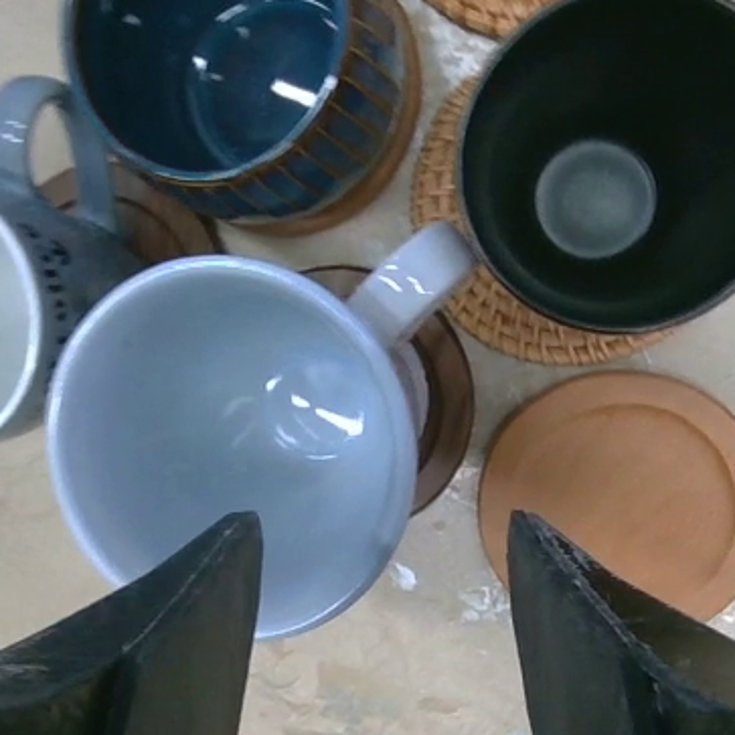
Operator: Viewing the camera frame correctly, on which side of the gripper is the dark blue cup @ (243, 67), right or left?
Robot: Left
Operator: If a banner gradually covered the image from the bottom up, which of the pale ceramic teacup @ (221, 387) or the dark blue cup would be hidden first?
Robot: The pale ceramic teacup
Operator: If the gripper visits the dark blue cup and then comes home, is the outward part of the trip rightward as seen from the wrist camera?
Robot: No
